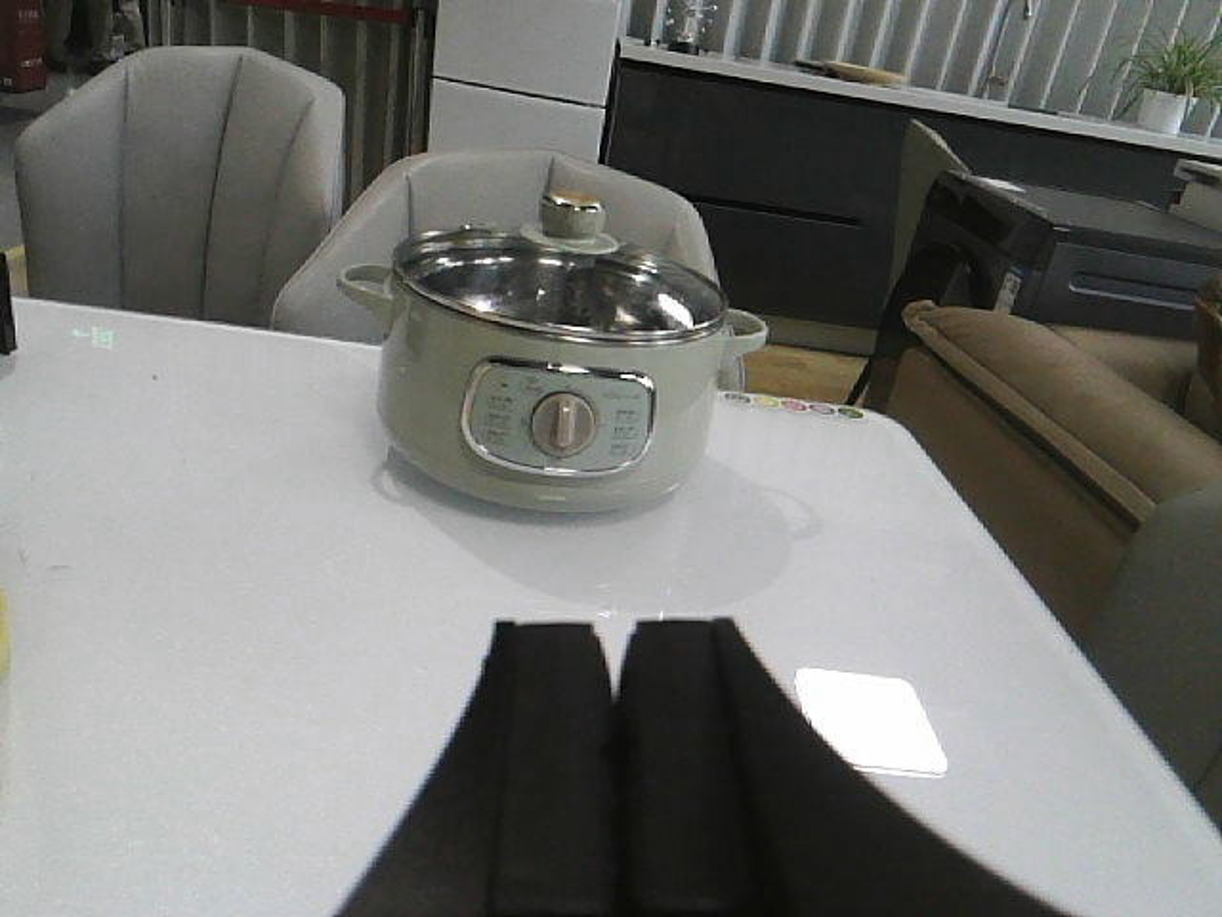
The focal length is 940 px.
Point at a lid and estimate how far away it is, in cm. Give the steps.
Position in the image: (625, 295)
Opposite edges: (396, 270), (725, 306)
Apparent span = sqrt((725 - 396)**2 + (306 - 270)**2) = 331 px
Physical span ~ 22.7 cm
Depth = focal length * physical span / apparent span = 940 * 22.7 / 331 = 64.5 cm
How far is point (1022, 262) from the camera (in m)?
1.783
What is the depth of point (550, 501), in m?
0.611
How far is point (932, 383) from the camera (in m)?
1.619
